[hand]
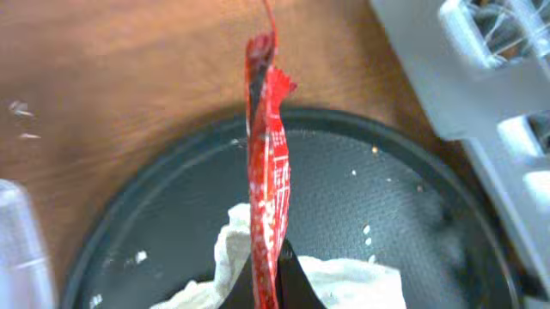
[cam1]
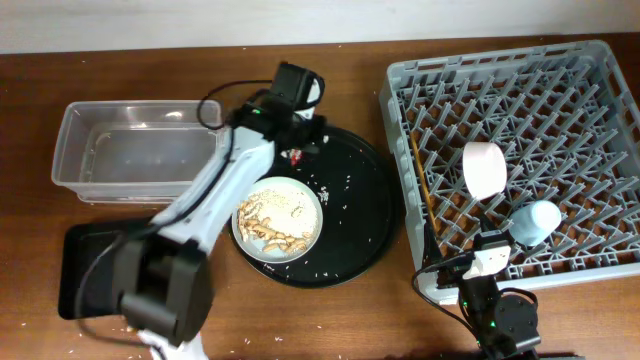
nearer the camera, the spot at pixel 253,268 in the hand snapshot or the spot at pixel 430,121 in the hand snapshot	The spot at pixel 253,268 in the hand snapshot.
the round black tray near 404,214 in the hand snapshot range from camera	9.3 inches.
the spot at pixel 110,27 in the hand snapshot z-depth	9.3 inches.
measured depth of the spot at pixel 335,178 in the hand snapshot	9.2 inches.
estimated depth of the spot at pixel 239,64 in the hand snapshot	9.6 inches.
